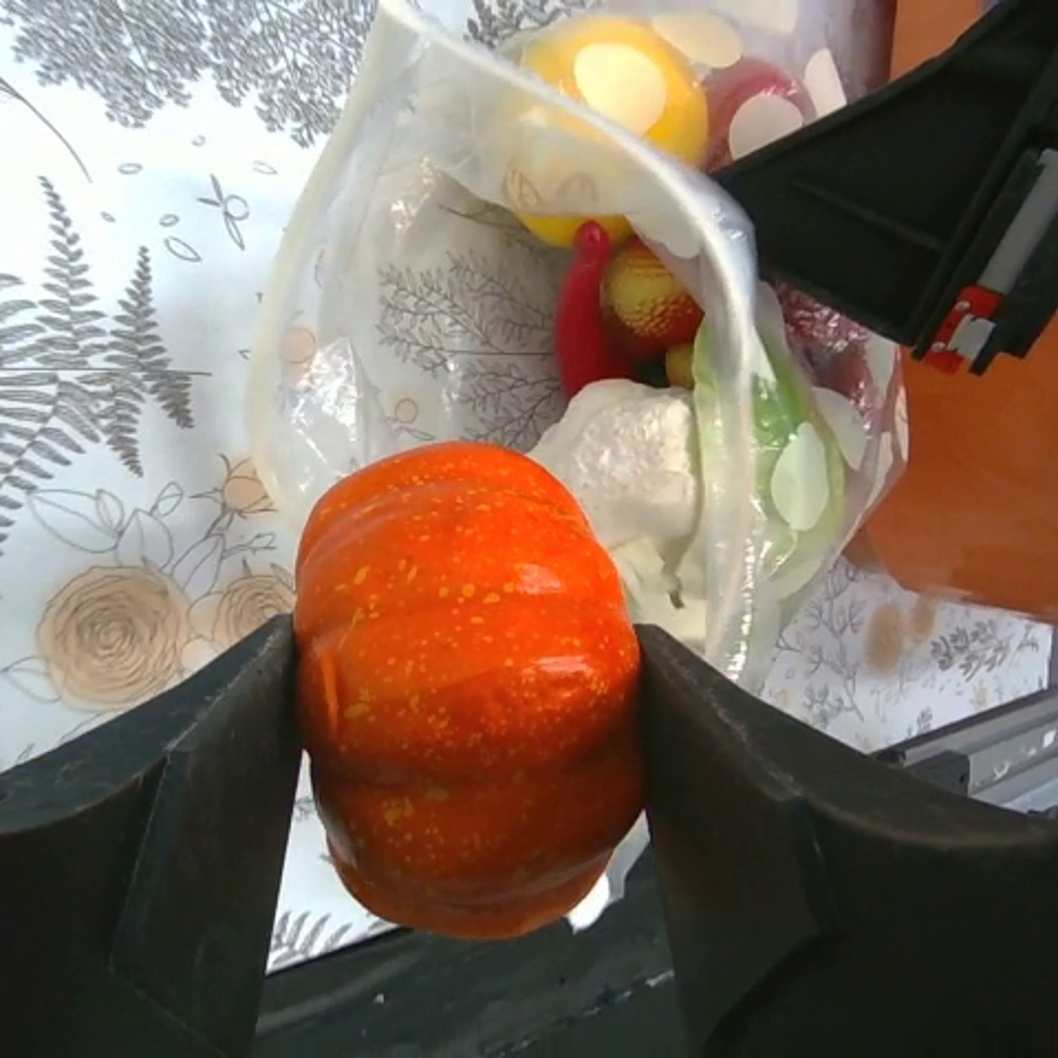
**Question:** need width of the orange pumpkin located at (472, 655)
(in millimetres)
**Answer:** 49 millimetres.

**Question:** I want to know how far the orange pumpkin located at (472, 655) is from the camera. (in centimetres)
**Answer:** 11.7 centimetres.

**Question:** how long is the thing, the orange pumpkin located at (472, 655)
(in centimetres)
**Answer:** 7.9 centimetres.

